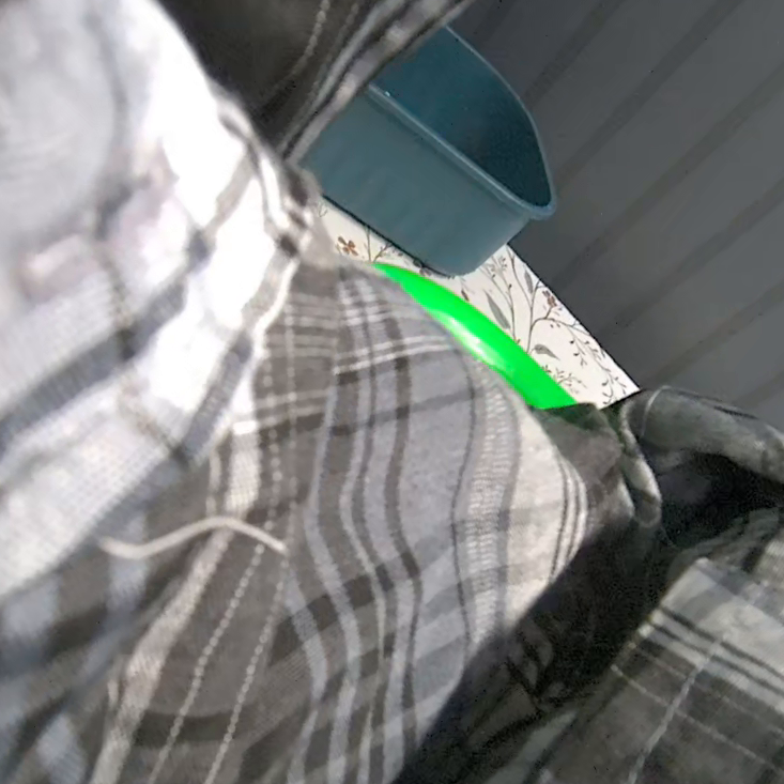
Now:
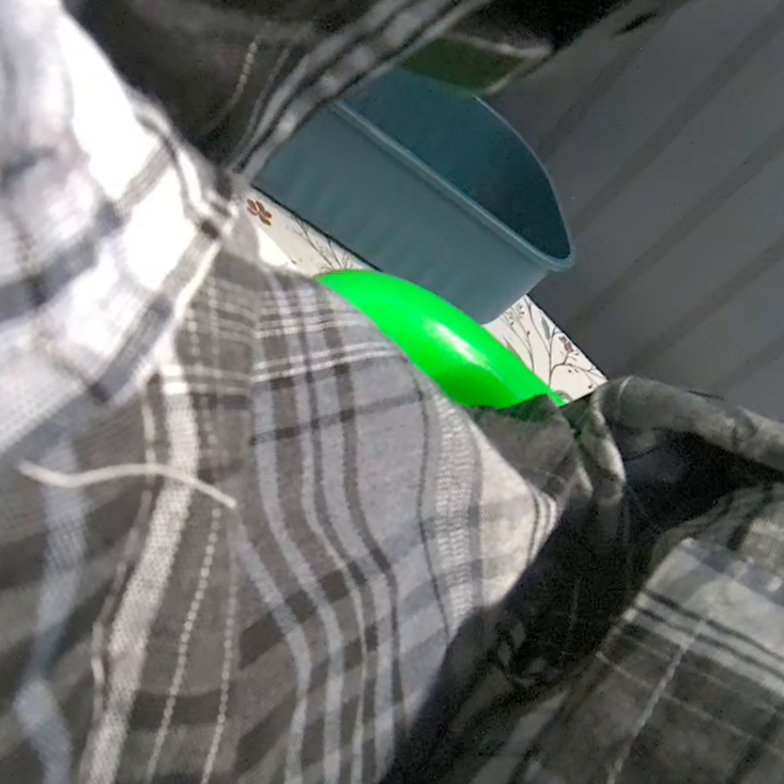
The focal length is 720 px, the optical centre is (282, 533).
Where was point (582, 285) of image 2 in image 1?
[570, 237]
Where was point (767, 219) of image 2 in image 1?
[757, 171]
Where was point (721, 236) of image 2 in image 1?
[710, 188]
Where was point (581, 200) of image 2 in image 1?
[569, 148]
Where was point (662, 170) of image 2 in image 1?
[652, 118]
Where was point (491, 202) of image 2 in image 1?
[476, 148]
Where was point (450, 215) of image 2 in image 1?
[428, 158]
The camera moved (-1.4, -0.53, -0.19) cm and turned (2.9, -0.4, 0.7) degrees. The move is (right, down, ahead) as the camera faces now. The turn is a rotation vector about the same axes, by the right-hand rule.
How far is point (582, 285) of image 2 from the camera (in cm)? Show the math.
Match in image 1: (570, 237)
Lens distortion: small, but non-square pixels can throw off triangulation
Estimated depth ≈ 57.6 cm
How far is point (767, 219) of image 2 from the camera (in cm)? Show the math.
Match in image 1: (757, 171)
Lens distortion: small, but non-square pixels can throw off triangulation
Estimated depth ≈ 50.2 cm
